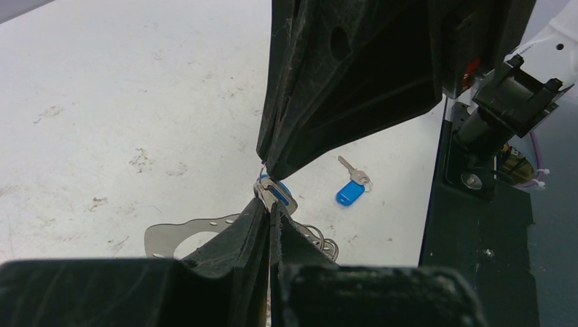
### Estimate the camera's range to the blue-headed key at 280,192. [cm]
Estimated at 14.9 cm.

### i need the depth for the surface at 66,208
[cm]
I'd say 32.5 cm.

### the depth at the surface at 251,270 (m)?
0.083 m.

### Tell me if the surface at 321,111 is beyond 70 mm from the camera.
yes

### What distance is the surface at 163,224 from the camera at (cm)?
Close to 33.4 cm.

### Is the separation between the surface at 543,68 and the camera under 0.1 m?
no

